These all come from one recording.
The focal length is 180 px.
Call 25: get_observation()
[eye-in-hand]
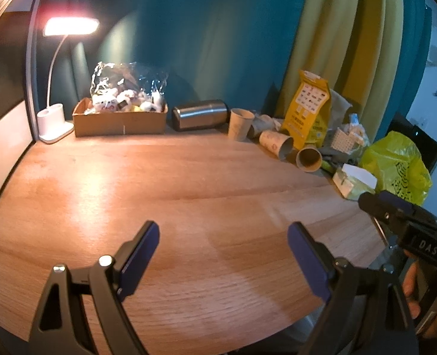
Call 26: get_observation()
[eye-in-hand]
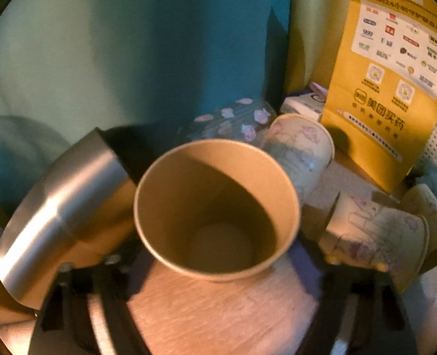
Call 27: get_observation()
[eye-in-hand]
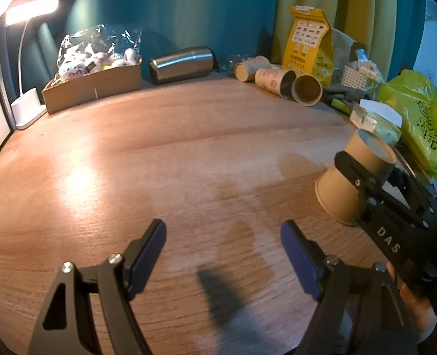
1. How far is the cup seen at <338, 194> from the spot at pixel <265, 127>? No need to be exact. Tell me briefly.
My estimate is 160 mm.
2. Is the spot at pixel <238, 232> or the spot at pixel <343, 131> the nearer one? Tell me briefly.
It's the spot at pixel <238, 232>.
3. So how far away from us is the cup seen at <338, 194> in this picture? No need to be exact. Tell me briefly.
About 152 mm from the camera.
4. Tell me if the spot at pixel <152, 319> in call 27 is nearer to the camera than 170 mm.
Yes.
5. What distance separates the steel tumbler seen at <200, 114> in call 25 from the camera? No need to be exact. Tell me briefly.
493 mm, roughly.
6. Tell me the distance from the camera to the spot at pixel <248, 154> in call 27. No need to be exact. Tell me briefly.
I'd say 222 mm.
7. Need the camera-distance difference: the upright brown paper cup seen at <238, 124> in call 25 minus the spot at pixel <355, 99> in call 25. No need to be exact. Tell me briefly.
-82 mm.
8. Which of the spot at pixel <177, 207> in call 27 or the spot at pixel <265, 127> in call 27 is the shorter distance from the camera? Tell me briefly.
The spot at pixel <177, 207> in call 27 is nearer.
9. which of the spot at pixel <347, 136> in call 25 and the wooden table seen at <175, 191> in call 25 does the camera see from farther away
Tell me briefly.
The spot at pixel <347, 136> in call 25 is more distant.
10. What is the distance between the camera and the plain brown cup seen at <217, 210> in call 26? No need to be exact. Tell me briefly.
Somewhere near 135 mm.
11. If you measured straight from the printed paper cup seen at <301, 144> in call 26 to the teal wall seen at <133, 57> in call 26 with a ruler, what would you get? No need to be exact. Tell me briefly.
My estimate is 145 mm.
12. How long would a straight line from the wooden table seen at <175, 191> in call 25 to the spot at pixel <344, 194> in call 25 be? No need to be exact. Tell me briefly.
Around 430 mm.
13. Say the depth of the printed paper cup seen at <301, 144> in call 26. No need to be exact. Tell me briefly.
122 mm or so.
